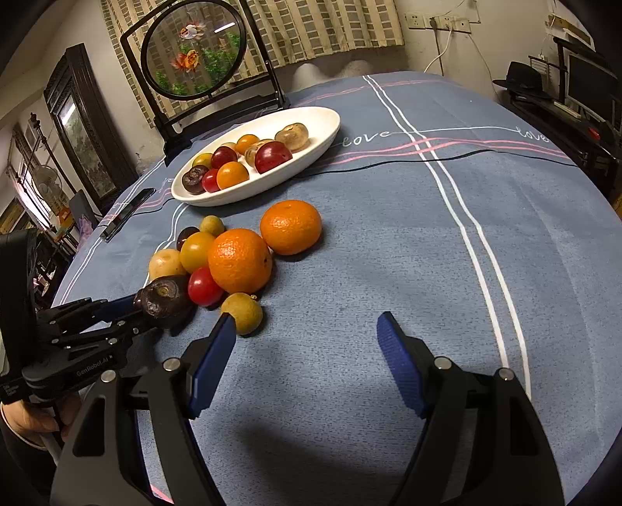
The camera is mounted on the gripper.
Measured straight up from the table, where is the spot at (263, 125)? Its height is 19 mm.
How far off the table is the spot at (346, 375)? It's 0 mm up.
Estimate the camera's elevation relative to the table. The camera is at 126 mm.
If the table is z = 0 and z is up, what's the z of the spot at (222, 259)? Its height is 35 mm.
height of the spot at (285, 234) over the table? It's 24 mm up.
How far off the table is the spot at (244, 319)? Its height is 16 mm.
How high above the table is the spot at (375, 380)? Its height is 0 mm.
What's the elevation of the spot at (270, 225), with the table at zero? Its height is 29 mm.
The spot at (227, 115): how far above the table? Its height is 35 mm.
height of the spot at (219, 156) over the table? Its height is 32 mm.
